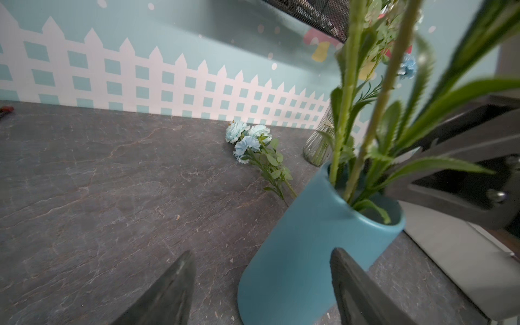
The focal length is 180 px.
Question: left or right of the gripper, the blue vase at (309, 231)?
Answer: right

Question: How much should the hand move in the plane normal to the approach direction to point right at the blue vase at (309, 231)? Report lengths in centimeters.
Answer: right: 3.7 centimeters and down: 2.6 centimeters

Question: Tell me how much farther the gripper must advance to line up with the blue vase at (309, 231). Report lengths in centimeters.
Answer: 4.2 centimeters

